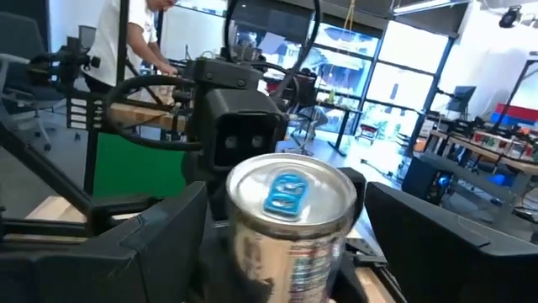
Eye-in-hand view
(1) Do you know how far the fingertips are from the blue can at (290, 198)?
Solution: 0.3 centimetres.
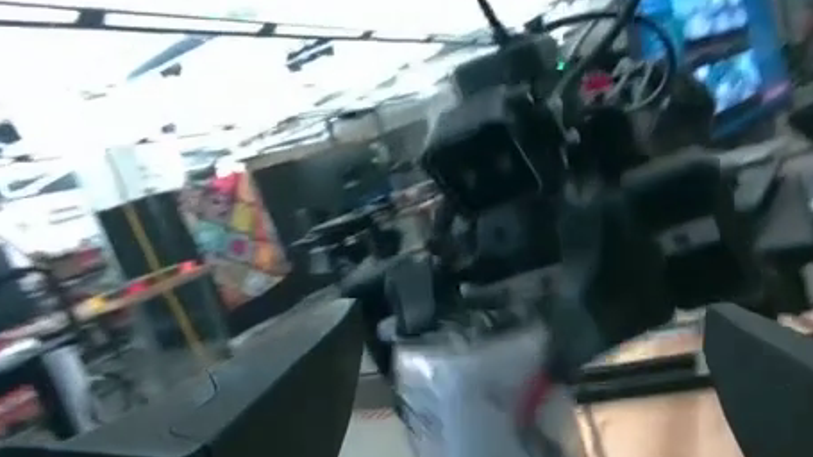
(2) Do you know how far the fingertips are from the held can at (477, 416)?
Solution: 7.6 centimetres.
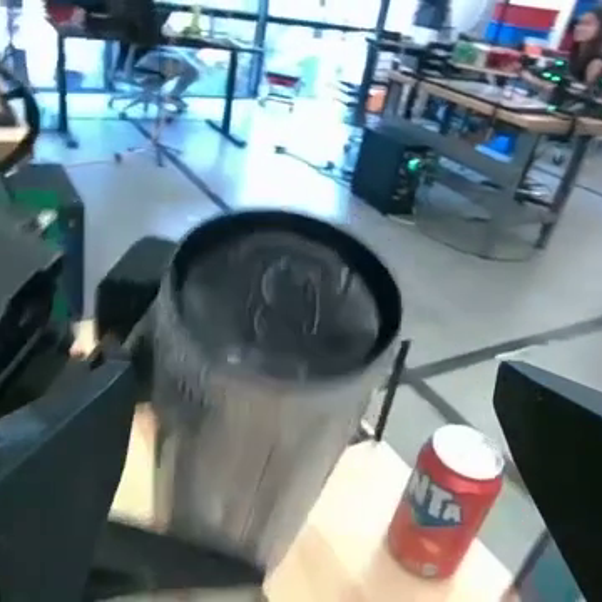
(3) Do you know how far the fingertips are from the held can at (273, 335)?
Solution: 2.3 centimetres.
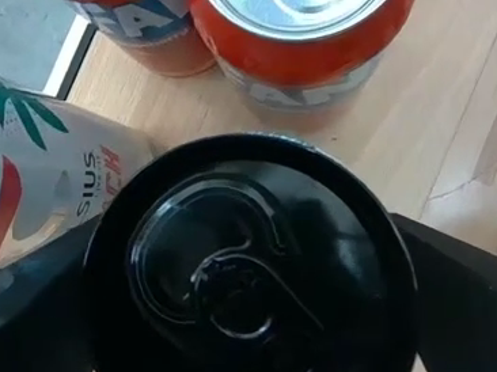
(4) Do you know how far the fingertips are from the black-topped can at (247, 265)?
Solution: 2.9 centimetres.
